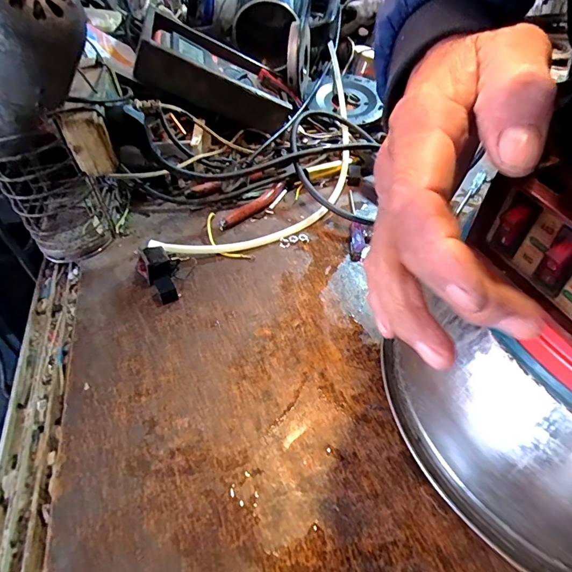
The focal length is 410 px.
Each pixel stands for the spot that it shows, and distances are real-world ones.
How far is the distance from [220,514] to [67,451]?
0.114 metres

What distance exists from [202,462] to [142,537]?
0.053 metres

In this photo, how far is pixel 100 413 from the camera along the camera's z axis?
0.967 feet

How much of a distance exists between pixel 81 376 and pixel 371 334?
238 mm

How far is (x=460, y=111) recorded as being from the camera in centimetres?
15.9

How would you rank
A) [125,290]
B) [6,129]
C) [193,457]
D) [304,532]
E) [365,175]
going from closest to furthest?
[304,532] < [193,457] < [6,129] < [125,290] < [365,175]

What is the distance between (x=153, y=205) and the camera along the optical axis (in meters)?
0.487

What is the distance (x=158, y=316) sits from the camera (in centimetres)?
36.3

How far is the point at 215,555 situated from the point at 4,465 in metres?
0.168

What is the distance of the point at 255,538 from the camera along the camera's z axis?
0.240 m

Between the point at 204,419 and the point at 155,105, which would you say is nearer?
the point at 204,419

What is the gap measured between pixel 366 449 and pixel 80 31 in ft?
1.036

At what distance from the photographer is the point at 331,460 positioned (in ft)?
0.902

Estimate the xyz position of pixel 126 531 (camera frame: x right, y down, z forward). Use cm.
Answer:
(-9.5, 14.6, 24.1)

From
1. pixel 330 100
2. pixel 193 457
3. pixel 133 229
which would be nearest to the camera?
pixel 193 457

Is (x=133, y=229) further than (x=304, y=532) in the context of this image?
Yes

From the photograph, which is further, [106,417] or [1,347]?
[1,347]

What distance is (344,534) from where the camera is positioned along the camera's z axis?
24.3 cm

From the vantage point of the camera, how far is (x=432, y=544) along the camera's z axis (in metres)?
0.241

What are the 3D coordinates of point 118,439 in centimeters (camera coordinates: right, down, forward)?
(-11.6, 10.6, 28.1)

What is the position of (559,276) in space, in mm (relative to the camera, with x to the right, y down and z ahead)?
(114, -4, 169)

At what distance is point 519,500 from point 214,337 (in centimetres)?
23.7

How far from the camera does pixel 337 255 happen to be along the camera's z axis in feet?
1.408
